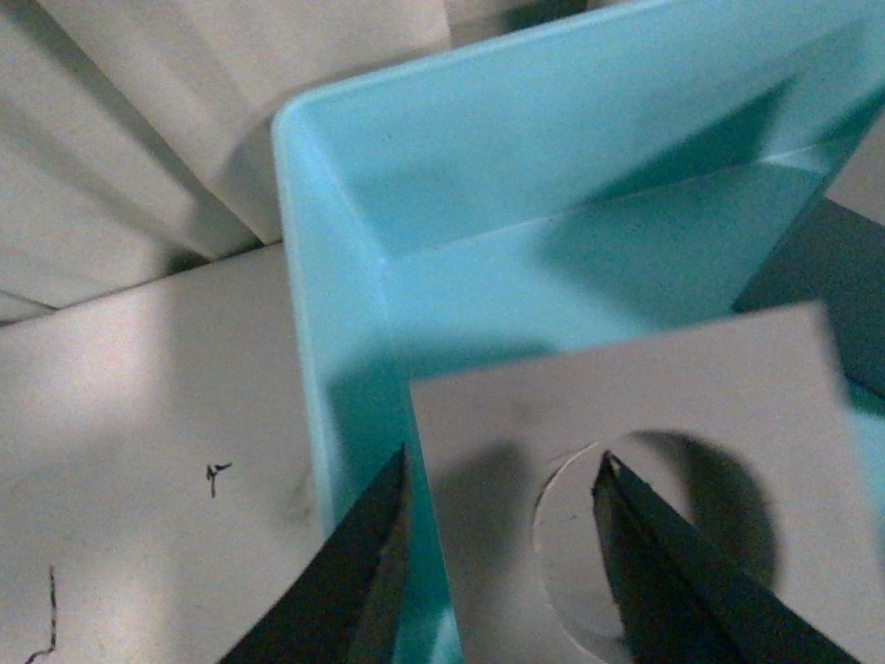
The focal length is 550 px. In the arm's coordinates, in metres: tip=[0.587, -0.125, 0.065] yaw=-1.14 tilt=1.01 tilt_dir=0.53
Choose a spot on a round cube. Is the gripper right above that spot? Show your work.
Round cube: at (650, 401)
Spot straight below the gripper: (497, 497)
Offset right in the image ≈ 0.038 m
Offset up in the image ≈ 0.021 m
Image right, in the arm's axes = (cos(yaw), sin(yaw)) = (cos(-1.14), sin(-1.14)) = (0.418, -0.909)
Image up, in the arm's axes = (-sin(yaw), cos(yaw)) = (0.909, 0.418)
Move = offset right * image right + offset up * image up = 0.038 * (0.418, -0.909) + 0.021 * (0.909, 0.418) = (0.035, -0.026) m
New position = tip + move = (0.587, -0.125) + (0.035, -0.026) = (0.622, -0.151) m
Length of the move = sqrt(0.035^2 + (-0.026)^2) = 0.044 m
Lined up (within 0.02 m)? 0.044 >= 0.02, so no
